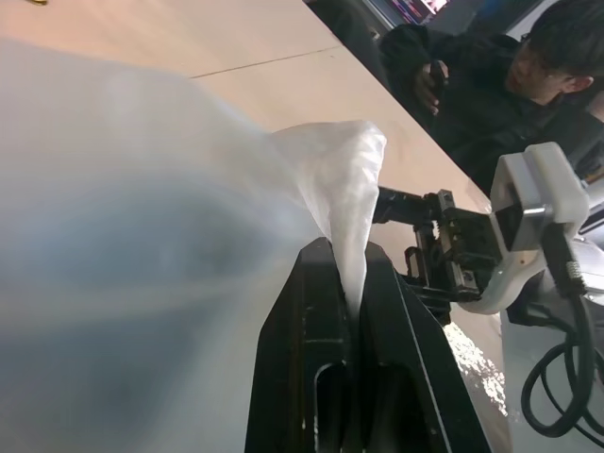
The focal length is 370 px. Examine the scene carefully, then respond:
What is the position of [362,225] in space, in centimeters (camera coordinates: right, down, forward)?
(1.2, -0.1, 7.5)

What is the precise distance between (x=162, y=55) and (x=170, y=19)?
6.5cm

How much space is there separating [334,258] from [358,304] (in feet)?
0.037

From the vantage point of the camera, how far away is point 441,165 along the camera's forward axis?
0.586 m

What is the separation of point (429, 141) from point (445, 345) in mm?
664

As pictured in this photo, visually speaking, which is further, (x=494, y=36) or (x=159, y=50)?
(x=494, y=36)

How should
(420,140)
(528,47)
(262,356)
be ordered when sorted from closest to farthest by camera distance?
(262,356), (420,140), (528,47)

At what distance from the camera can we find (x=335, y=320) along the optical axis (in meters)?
0.062

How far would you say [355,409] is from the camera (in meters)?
0.062

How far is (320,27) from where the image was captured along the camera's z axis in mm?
607

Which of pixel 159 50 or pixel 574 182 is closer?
pixel 574 182

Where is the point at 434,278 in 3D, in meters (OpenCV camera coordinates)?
(0.072, 0.028, 0.202)

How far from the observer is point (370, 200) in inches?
3.11

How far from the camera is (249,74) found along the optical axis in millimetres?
363

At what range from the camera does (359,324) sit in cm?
6.5

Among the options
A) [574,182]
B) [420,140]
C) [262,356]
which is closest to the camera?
[262,356]

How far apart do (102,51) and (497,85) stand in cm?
97.3

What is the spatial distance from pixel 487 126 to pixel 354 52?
47.1 cm

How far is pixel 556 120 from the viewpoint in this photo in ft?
3.061

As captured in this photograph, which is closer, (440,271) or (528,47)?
(440,271)

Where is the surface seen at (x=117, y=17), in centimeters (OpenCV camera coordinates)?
(-14.5, -16.5, 28.8)

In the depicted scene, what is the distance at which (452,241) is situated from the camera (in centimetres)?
19.6

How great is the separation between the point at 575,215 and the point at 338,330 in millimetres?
141
